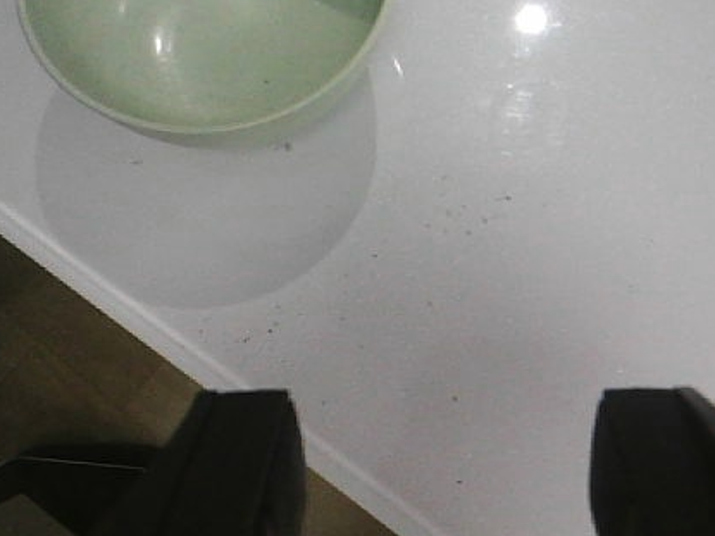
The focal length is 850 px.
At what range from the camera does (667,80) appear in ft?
1.12

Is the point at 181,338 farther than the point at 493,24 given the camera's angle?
No

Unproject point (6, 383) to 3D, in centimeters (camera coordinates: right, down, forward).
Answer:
(-40.4, 13.2, 103.5)

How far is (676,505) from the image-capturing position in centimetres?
8.9

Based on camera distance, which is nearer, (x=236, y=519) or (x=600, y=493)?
(x=236, y=519)

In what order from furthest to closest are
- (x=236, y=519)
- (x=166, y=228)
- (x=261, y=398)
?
1. (x=166, y=228)
2. (x=261, y=398)
3. (x=236, y=519)

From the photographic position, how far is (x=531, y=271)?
1.062 feet

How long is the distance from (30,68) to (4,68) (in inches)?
0.42

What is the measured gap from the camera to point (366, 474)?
0.31m

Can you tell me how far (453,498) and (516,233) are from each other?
0.10 metres

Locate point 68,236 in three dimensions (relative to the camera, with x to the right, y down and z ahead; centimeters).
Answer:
(-11.2, -1.2, 34.1)

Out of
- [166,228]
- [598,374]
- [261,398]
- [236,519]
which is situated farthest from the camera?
[166,228]

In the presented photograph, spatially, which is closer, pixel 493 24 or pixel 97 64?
pixel 97 64

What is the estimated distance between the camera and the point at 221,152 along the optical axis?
0.34 metres

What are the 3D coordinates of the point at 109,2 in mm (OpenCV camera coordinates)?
(-96, -103, 336)

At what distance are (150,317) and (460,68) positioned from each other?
0.521 feet

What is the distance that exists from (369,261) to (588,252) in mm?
85

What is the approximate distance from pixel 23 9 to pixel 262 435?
9.43 inches

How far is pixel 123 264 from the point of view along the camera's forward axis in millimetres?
336

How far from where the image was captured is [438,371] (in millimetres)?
316

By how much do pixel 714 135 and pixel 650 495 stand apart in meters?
0.28

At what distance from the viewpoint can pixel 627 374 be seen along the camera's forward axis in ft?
1.02

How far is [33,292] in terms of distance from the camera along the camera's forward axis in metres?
1.06
